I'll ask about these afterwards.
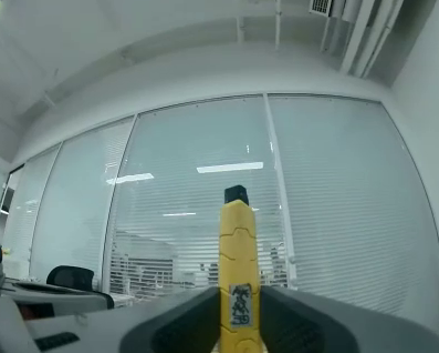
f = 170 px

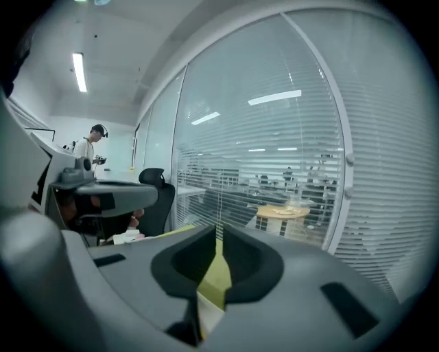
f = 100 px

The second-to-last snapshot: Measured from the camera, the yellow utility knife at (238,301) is 87 mm away.
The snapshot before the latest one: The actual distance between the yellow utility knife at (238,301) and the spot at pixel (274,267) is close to 714 mm.
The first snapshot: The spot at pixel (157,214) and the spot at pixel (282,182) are 717 mm apart.
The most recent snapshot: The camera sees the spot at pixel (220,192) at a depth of 554 mm.
